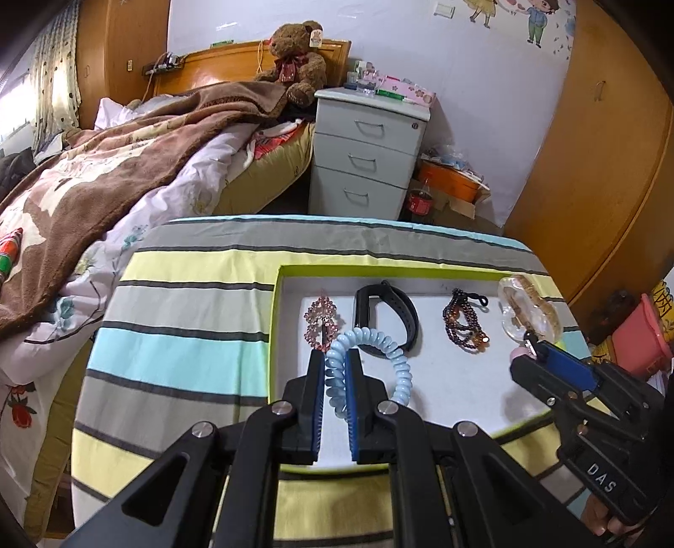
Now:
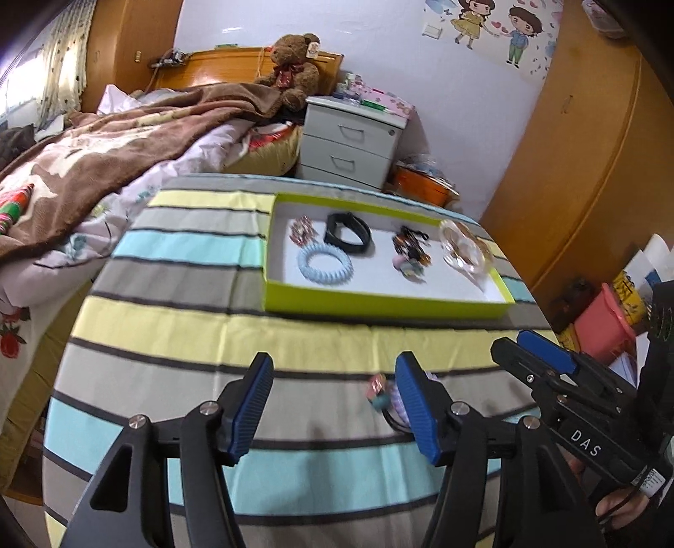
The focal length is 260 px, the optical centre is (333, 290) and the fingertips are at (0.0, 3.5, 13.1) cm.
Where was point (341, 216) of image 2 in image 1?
[374, 288]
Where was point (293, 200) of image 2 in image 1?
[307, 273]
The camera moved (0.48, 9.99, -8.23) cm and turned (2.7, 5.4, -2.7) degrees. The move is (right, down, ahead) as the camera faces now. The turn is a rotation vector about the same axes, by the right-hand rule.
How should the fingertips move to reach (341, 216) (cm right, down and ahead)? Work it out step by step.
Match in image 1: (374, 288)
Lens distortion: small
With the camera's turn undone = (374, 288) rotated by (-2.7, -5.4, 2.7) degrees = (349, 302)
Parallax in y = 302 - 216 = 86 px
Pixels from centre = 302 - 290 = 12 px
Depth = (focal length * move down - pixels from centre * move ahead) / parallax = (260 * 9.99 - 12 * (-8.23)) / 86 = (2597.4 - (-98.76)) / 86 = 2696.16 / 86 = 31.4 cm
Right of the camera: about 1.0 cm
Down from the camera: about -9.2 cm
From the fingertips = (right, down, depth) - fingertips = (1.0, -9.2, 31.4) - (0.0, 3.5, 13.1) = (1.0, -12.7, 18.3) cm
Between the fingers? no
